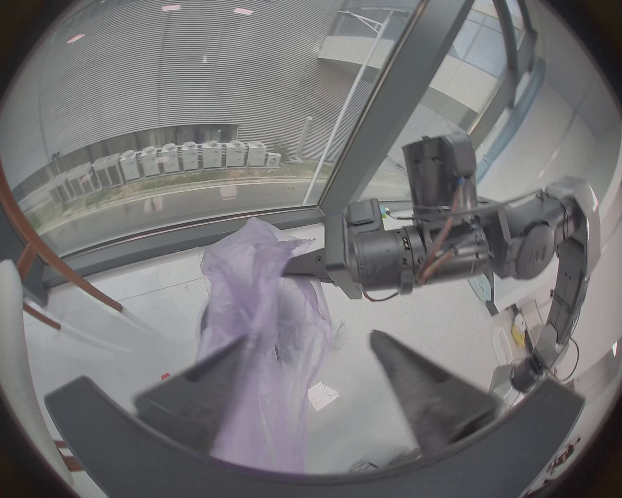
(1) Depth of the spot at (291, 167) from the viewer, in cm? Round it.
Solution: 62 centimeters from the camera.
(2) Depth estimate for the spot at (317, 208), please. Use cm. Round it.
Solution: It's about 91 centimeters away.
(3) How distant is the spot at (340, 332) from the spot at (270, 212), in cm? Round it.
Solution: Just about 59 centimeters.
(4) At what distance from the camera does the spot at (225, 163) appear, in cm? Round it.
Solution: 47 centimeters from the camera.
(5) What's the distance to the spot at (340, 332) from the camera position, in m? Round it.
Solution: Depth: 0.59 meters.
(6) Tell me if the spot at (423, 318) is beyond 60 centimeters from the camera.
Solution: Yes.
